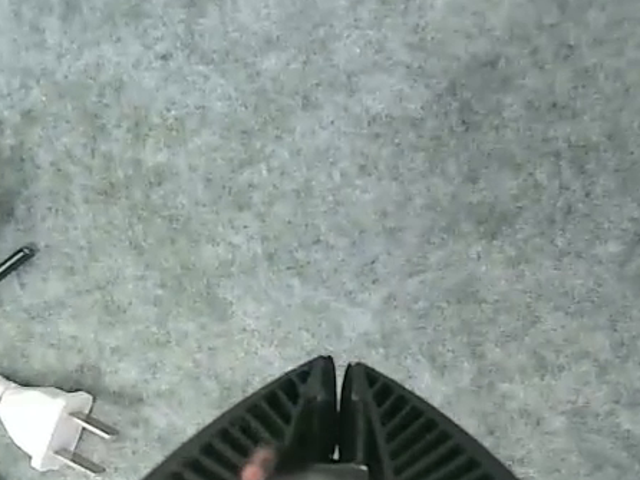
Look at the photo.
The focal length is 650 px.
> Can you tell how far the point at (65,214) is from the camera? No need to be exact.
About 22 cm
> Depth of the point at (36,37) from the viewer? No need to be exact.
About 22 cm
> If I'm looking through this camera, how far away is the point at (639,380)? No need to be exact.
About 19 cm
